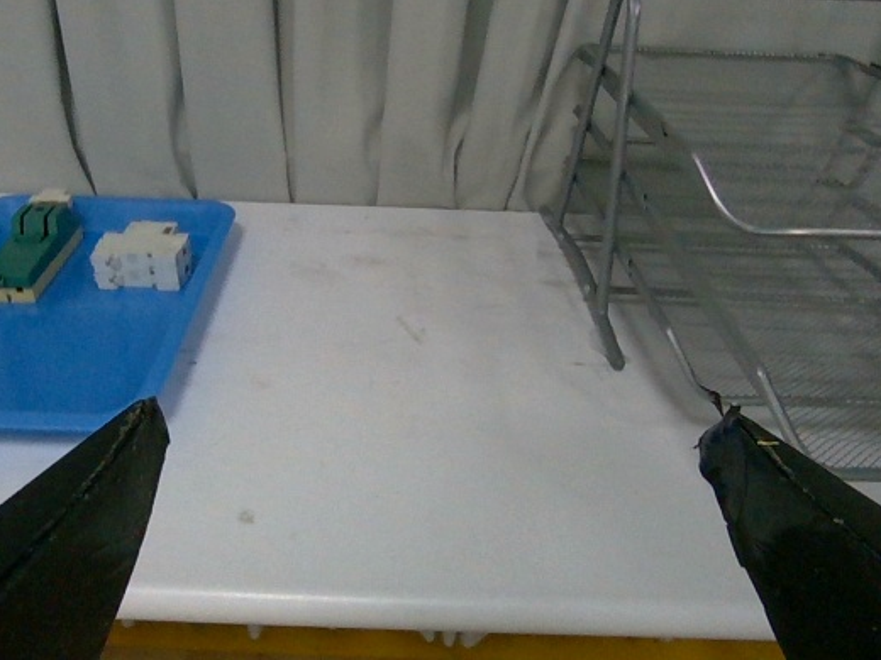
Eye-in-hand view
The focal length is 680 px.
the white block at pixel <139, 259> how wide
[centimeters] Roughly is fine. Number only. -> 8
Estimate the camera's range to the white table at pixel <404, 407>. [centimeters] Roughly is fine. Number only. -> 49
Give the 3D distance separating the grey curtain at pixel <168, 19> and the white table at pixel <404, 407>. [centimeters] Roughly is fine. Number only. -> 43
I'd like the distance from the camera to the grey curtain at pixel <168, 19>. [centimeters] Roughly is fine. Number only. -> 64
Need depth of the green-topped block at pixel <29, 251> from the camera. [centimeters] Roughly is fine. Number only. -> 59
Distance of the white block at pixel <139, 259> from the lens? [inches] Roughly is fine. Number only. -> 23
